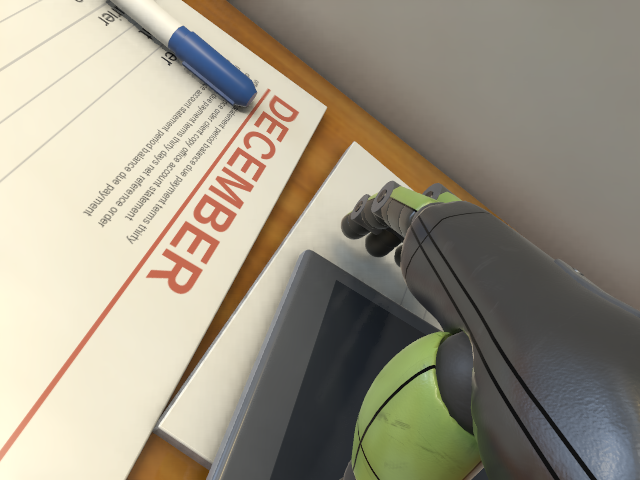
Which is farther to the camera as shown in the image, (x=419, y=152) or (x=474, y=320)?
(x=419, y=152)

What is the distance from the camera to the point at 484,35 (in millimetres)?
281

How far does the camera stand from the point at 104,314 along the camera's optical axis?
177 millimetres

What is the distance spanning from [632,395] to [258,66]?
0.28m

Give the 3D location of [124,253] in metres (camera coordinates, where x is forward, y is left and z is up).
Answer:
(0.192, 0.084, -0.006)

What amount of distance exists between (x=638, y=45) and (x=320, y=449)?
278 millimetres

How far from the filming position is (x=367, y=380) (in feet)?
0.67

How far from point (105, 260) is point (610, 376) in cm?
17.9

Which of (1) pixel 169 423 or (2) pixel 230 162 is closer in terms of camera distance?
(1) pixel 169 423

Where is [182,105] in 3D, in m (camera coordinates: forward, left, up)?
(0.247, 0.075, 0.074)

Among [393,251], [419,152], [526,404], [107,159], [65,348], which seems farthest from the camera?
[419,152]

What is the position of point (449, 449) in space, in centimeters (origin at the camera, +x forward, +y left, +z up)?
(9.3, -2.7, -4.3)

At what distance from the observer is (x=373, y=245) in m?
0.23

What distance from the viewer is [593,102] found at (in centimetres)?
28.6

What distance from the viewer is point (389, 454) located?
10.0 centimetres

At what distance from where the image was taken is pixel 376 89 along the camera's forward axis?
33.1 centimetres

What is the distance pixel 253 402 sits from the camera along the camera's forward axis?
0.571ft

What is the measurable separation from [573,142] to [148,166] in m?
0.27

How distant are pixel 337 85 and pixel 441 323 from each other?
267 millimetres

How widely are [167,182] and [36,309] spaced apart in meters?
0.08

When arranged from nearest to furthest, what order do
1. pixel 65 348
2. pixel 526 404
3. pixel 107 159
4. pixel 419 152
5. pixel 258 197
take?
1. pixel 526 404
2. pixel 65 348
3. pixel 107 159
4. pixel 258 197
5. pixel 419 152

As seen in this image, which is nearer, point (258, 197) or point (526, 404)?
point (526, 404)

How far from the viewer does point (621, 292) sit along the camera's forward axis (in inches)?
15.07
